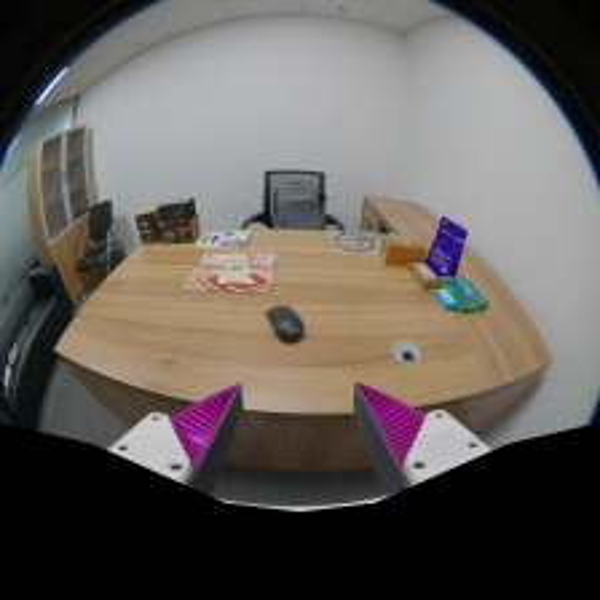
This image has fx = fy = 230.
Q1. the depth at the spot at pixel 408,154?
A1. 159.4 centimetres

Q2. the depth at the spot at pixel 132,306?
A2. 53.2 centimetres

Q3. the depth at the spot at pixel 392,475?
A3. 6.9 centimetres

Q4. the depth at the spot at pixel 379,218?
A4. 124.8 centimetres

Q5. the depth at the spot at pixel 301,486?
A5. 79.1 centimetres

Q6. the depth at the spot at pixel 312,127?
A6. 151.6 centimetres

